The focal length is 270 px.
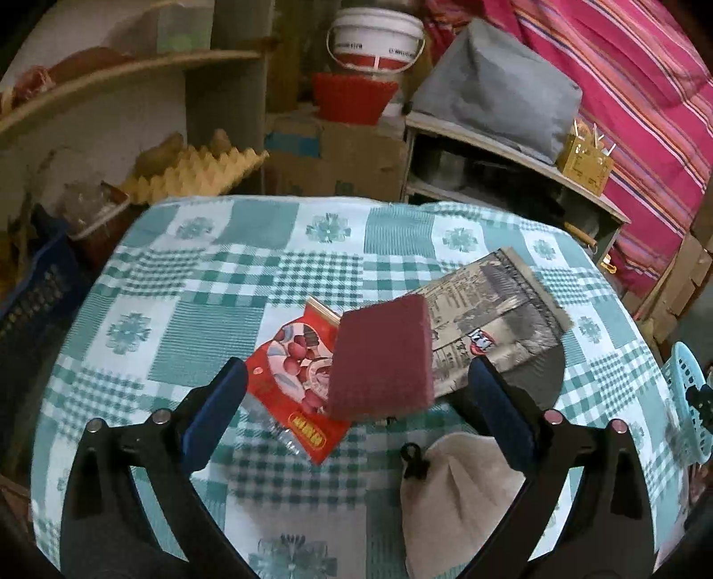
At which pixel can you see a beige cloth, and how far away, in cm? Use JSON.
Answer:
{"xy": [459, 490], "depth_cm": 10.8}

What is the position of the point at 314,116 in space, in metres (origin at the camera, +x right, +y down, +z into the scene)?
(-0.108, -0.429, 0.606)

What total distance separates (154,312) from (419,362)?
0.698 feet

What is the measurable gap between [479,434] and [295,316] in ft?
0.535

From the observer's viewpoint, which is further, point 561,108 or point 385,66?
point 385,66

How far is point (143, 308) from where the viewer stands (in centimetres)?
18.9

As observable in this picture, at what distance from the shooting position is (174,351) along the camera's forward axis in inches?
6.67

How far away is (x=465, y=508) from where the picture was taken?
10.0 centimetres

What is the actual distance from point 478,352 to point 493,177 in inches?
37.72

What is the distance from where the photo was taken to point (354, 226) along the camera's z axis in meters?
0.306

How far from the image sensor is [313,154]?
0.602m

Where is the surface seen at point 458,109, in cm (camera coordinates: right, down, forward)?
(31.6, -53.9, 68.7)

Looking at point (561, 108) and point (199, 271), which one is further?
point (561, 108)

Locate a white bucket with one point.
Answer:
(374,40)

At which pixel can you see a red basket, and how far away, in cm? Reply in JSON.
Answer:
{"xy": [351, 98], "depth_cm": 55.4}

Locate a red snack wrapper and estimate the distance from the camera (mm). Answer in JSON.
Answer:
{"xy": [290, 369], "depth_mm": 156}

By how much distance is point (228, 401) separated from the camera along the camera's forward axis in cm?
8.6

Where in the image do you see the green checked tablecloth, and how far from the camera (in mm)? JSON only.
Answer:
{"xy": [187, 285], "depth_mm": 215}

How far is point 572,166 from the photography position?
54.9 centimetres

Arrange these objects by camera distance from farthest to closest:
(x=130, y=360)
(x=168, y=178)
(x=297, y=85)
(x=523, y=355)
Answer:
(x=297, y=85) → (x=168, y=178) → (x=130, y=360) → (x=523, y=355)

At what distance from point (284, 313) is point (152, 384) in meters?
0.120

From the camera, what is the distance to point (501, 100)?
56.3cm

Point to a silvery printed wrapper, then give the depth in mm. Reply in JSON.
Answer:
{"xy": [490, 321], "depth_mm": 142}
